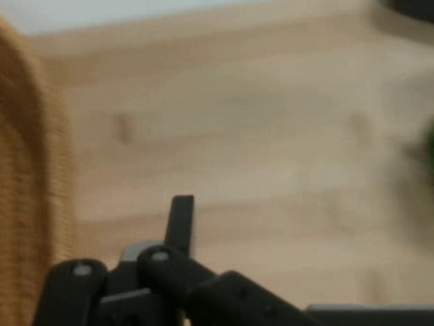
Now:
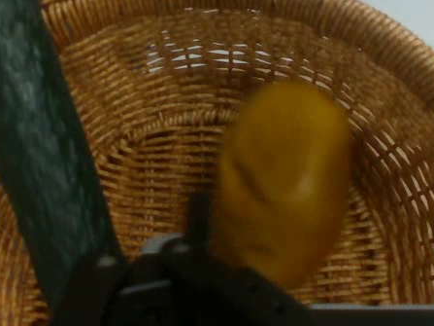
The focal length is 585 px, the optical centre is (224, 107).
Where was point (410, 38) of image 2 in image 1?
[2, 26]
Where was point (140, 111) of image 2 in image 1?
out of view
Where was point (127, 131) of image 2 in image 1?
out of view
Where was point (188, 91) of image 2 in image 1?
out of view
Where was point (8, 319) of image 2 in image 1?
out of view
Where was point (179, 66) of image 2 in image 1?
out of view
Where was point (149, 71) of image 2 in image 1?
out of view
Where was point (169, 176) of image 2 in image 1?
out of view
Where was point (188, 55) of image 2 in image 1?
out of view
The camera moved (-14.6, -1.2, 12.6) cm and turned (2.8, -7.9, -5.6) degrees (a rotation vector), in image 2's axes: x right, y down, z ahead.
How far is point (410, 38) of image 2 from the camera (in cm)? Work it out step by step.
In image 1: (2, 26)
Lens distortion: small
Corrected for the turn = (2, 26) rotated by (-2.8, 7.9, 5.6) degrees = (98, 41)
Shift in x = 98 - 410 = -312 px
Pixels from centre = 98 - 224 = -126 px
Depth = (focal length * move right - pixels from centre * move ahead) / shift = (585 * (-14.6) - (-126) * 12.6) / (-312) = (-8541 - (-1587.6)) / (-312) = -6953.4 / (-312) = 22.3 cm
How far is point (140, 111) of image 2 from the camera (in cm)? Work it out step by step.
In image 1: out of view, so can't triangulate
Estimated depth ~ 30.5 cm
